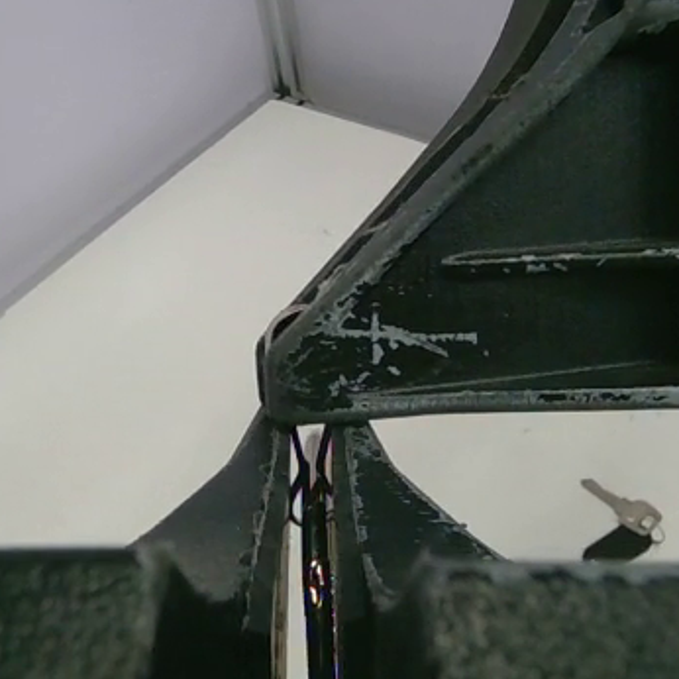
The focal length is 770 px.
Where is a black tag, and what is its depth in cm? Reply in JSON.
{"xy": [623, 544], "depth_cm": 48.1}
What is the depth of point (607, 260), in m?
0.122
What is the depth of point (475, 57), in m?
0.774
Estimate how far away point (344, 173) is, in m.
0.784
